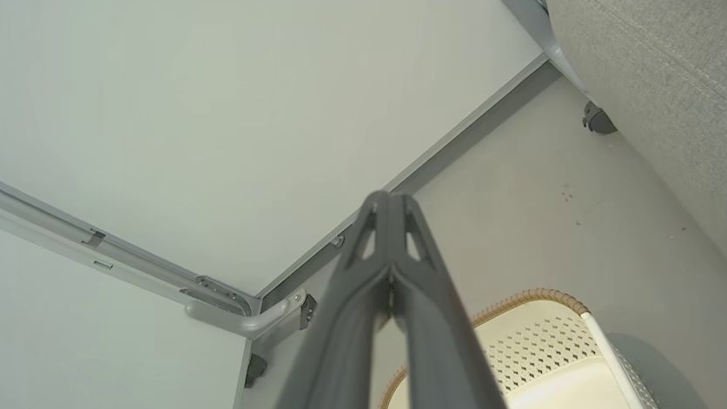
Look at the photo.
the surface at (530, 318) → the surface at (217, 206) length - 0.724 metres
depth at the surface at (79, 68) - 0.747 metres
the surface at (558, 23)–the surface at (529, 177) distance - 0.354 metres
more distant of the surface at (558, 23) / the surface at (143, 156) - the surface at (143, 156)
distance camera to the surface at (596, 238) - 0.594 metres
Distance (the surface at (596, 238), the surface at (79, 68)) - 0.896 metres
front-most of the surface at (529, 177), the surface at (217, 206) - the surface at (529, 177)
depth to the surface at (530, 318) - 0.479 metres
